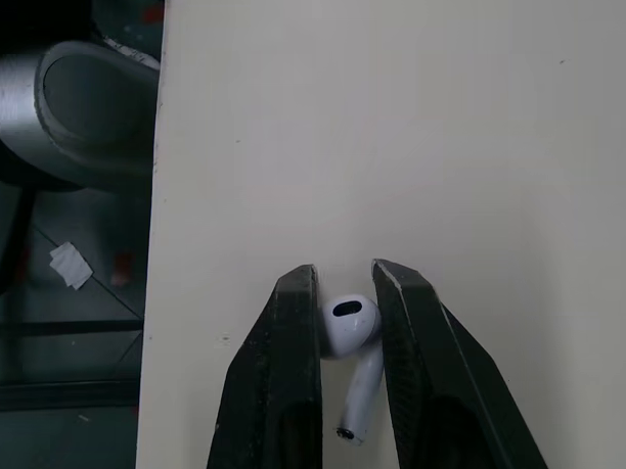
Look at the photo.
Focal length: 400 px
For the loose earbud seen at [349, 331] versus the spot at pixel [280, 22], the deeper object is the spot at pixel [280, 22].
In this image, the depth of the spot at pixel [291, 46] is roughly 12.2 cm.
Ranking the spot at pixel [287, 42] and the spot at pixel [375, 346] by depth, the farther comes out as the spot at pixel [287, 42].
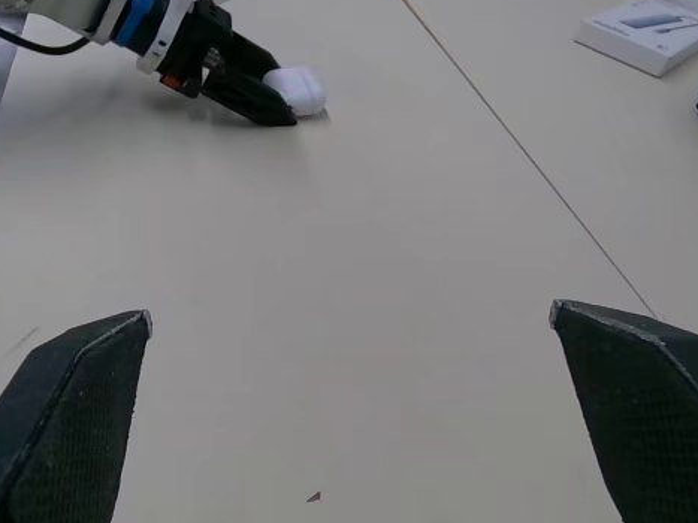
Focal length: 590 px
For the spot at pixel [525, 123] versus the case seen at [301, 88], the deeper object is the spot at pixel [525, 123].
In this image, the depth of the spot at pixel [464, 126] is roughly 49.9 cm.
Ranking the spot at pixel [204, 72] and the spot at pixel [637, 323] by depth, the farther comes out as the spot at pixel [204, 72].
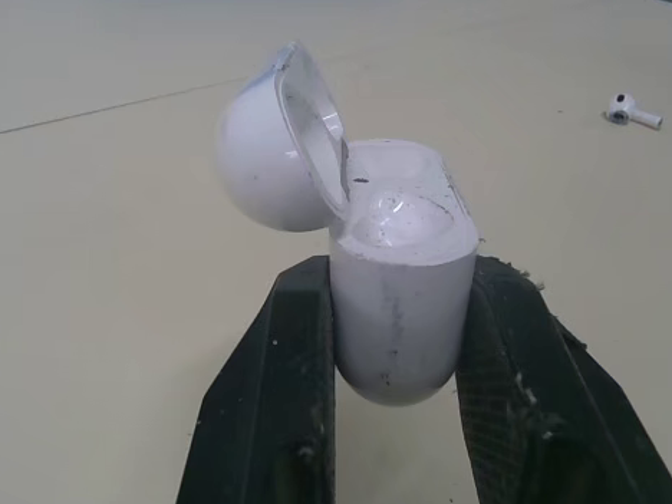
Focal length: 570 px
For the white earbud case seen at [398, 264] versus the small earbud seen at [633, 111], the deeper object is the small earbud.
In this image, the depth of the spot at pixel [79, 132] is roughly 27.7 cm.
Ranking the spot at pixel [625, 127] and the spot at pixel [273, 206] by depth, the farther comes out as the spot at pixel [625, 127].
